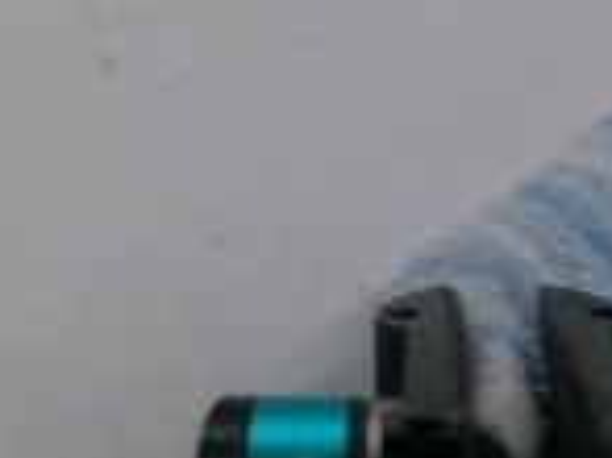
please estimate depth for the point at (35, 447)
112 mm
What's the depth to the point at (501, 301)?
104 mm
What's the distance from my viewpoint to the point at (126, 139)?
143 mm
Distance of the point at (126, 139) relative to the point at (52, 430)?
49 mm
Say whether the point at (272, 193) is located less than 200 mm from the camera that shot this. Return a boolean.
true
